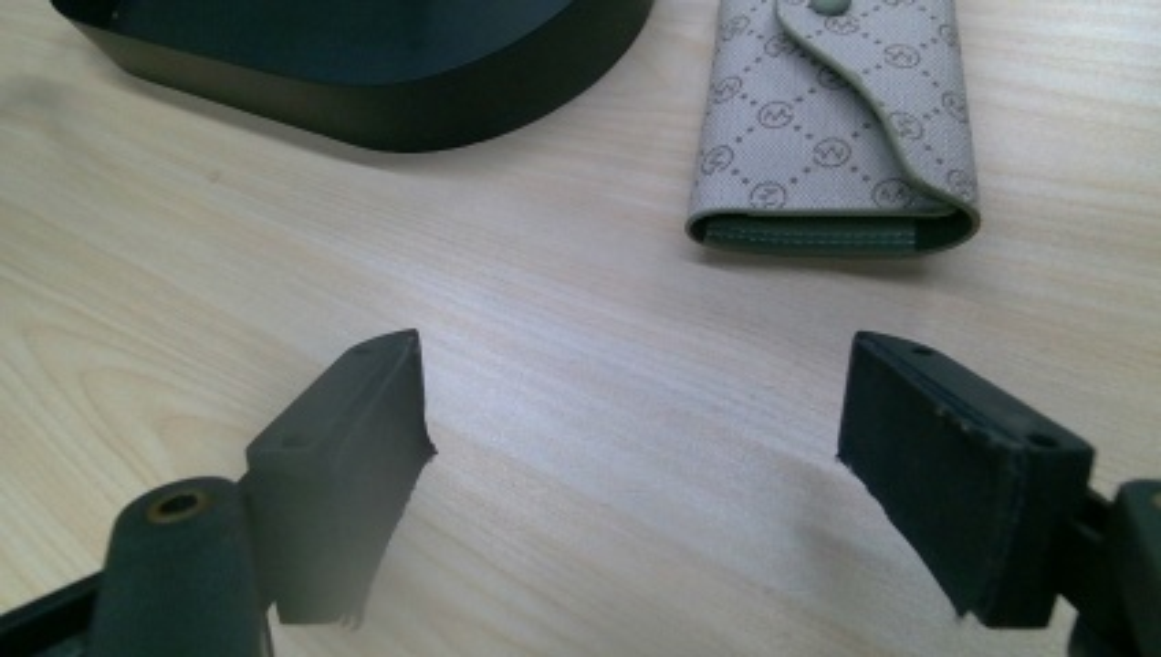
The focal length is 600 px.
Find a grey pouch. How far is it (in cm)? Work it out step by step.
Pixel: (836, 165)
Edge pixels: (705, 128), (967, 128)
Size in pixels = 967 - 705 = 262 px
Physical size ≈ 6.0 cm
Distance = focal length · physical size / size in pixels = 600 · 6.0 / 262 = 13.7 cm
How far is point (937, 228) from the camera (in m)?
0.139
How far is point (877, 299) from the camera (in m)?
0.145
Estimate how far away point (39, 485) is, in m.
0.172
